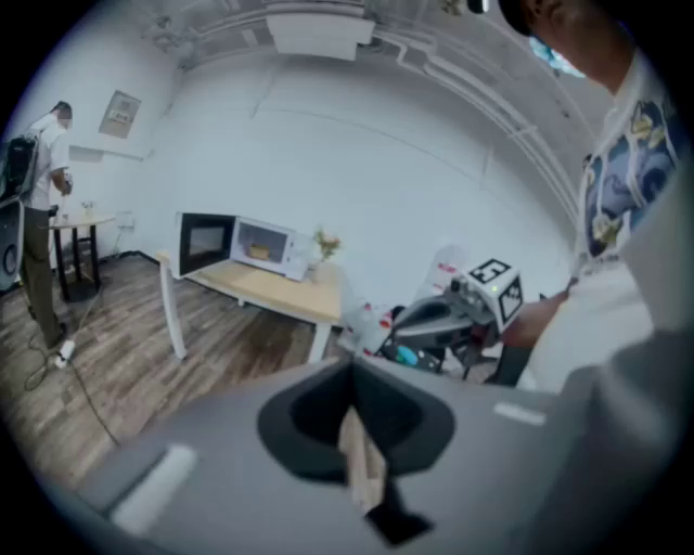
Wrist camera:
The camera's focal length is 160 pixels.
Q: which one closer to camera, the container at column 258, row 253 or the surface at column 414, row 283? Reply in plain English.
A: Closer: the container at column 258, row 253
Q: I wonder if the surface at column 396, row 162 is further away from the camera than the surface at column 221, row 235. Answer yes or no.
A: Yes.
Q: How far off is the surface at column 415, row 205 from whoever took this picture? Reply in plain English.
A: Roughly 1471 mm from the viewpoint.
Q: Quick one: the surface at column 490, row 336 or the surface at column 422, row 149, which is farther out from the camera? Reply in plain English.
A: My answer is the surface at column 422, row 149.
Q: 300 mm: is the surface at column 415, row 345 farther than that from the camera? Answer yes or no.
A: No.
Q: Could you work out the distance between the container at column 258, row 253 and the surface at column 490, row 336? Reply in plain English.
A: approx 915 mm
